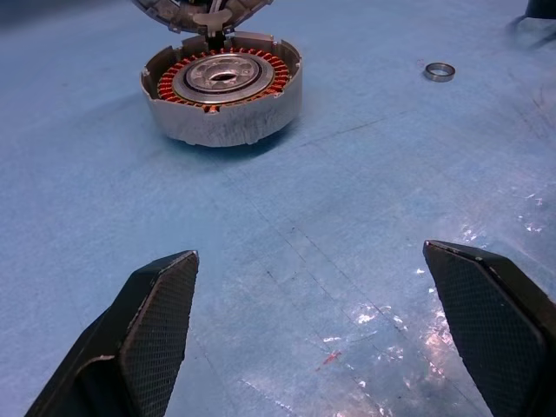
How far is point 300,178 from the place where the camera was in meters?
0.186

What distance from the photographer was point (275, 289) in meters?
0.147

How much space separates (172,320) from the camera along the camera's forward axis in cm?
8.3

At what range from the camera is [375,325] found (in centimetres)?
13.8

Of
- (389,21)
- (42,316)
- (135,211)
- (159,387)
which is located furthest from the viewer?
(389,21)

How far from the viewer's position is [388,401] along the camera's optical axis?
120mm

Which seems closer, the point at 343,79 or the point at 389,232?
the point at 389,232

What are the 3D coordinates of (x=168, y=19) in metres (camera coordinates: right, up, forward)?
(-0.066, 0.115, 0.203)

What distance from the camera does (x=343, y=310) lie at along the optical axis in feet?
0.466

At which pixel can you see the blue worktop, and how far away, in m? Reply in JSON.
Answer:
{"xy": [348, 216], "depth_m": 0.170}

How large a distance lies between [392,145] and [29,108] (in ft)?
0.805

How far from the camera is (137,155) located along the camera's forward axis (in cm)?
20.2

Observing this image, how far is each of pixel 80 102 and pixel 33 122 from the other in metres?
0.033

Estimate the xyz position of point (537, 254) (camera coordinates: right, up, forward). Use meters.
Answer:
(0.119, -0.020, 0.156)

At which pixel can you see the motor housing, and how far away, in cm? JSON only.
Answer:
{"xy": [223, 95], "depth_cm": 18.5}

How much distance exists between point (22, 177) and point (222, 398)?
16.9 centimetres

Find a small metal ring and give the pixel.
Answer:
[440, 71]

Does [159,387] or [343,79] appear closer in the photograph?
[159,387]

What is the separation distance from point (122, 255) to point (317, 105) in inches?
5.93

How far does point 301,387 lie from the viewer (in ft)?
0.407
